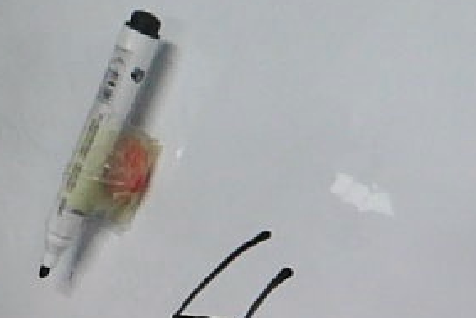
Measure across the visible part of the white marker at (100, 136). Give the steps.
Real span ≈ 12.8 cm
Endpoints: (48, 274), (148, 13)
Span in pixels = √((148 − 48)² + (274 − 13)²) = 280 px
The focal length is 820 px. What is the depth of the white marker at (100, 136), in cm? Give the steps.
Distance = focal length × real span / span in pixels = 820 × 12.8 / 280 = 37.5 cm
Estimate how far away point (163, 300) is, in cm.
36.2
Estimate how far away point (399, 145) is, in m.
0.291
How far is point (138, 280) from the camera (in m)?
0.374
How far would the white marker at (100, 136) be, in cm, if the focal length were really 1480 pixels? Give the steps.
Distance = focal length × real span / span in pixels = 1480 × 12.8 / 280 = 67.7 cm
